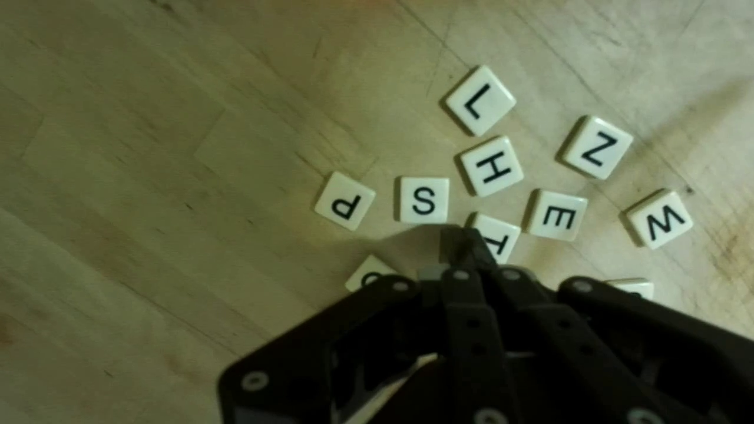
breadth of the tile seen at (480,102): 1.9 centimetres
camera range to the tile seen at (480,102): 15.6 centimetres
